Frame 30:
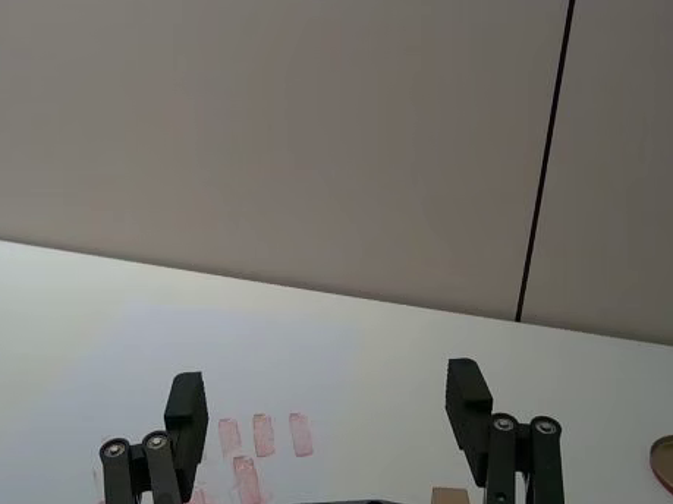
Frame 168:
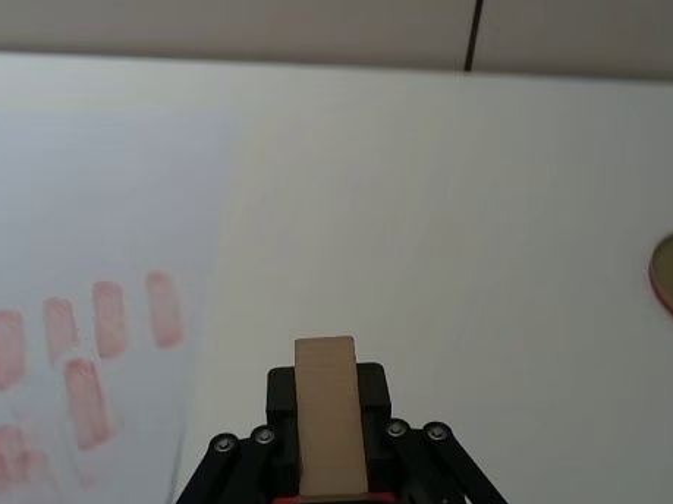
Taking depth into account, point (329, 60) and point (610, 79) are 7.1 inches apart.
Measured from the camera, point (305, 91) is 14.3 inches away.
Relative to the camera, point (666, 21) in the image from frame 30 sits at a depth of 16.0 inches.
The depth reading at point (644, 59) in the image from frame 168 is 14.0 inches.
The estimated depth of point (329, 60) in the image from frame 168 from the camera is 14.8 inches.
